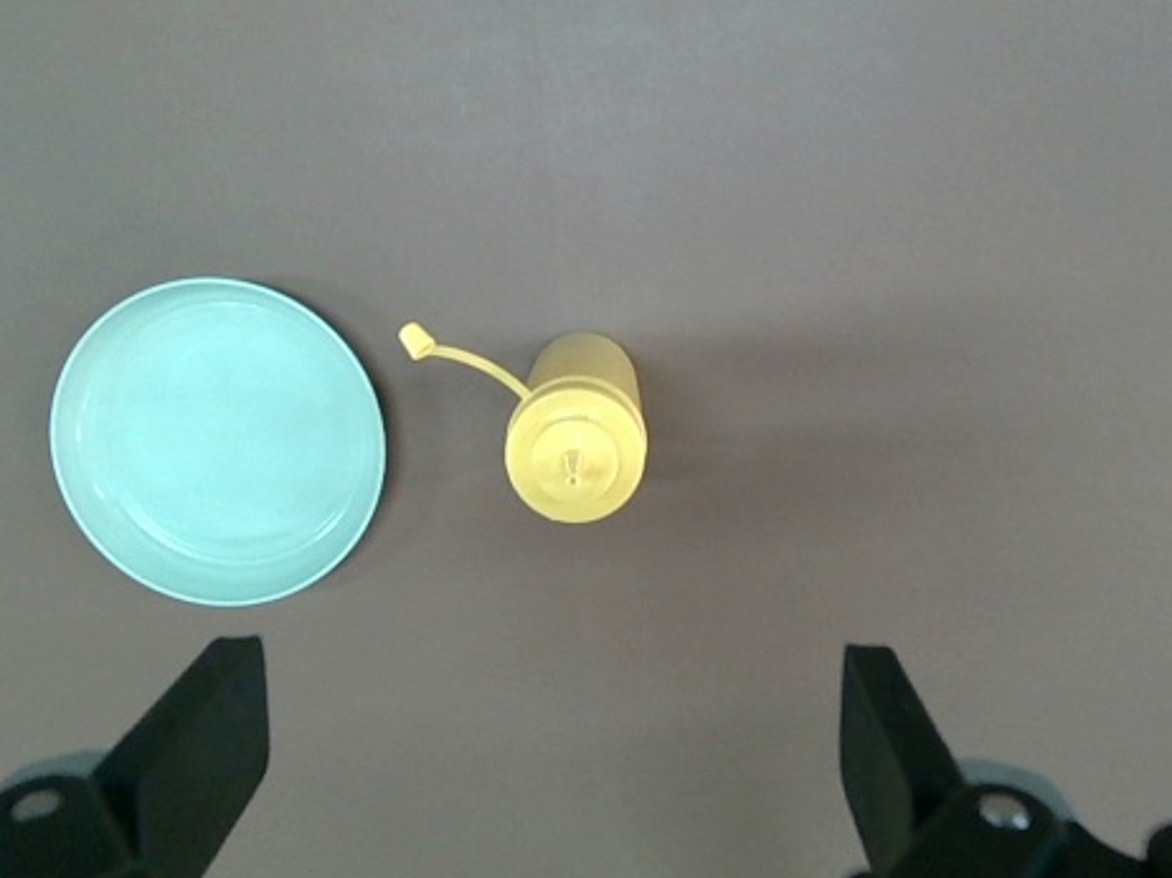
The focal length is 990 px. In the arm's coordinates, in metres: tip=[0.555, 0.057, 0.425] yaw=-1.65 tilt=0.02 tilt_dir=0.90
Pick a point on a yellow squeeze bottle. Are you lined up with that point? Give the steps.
Yellow squeeze bottle: pixel (574, 447)
Spot straight below the gripper: (611, 364)
Gap right in the image ≈ -0.015 m
Gap up in the image ≈ -0.025 m
Image right, in the arm's axes = (cos(yaw), sin(yaw)) = (cos(-1.65), sin(-1.65)) = (-0.079, -0.997)
Image up, in the arm's axes = (-sin(yaw), cos(yaw)) = (0.997, -0.079)
Move = gap right × image right + gap up × image up = -0.015 × (-0.079, -0.997) + (-0.025) × (0.997, -0.079) = (-0.024, 0.017) m
Target = tip + move = (0.555, 0.057) + (-0.024, 0.017) = (0.531, 0.074) m
Length of the move = √((-0.024)² + 0.017²) = 0.029 m
Lined up (within 0.02 m)? 0.029 ≥ 0.02, so no
